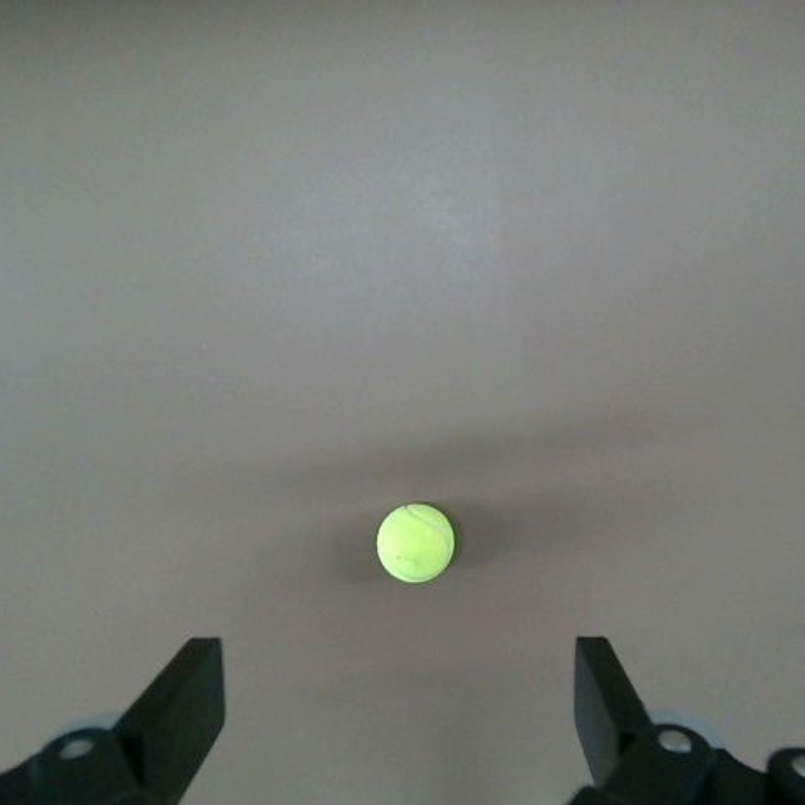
Along the gripper's axis, how far is the ball ahead of the jaws? A rough figure will do.
37 cm.
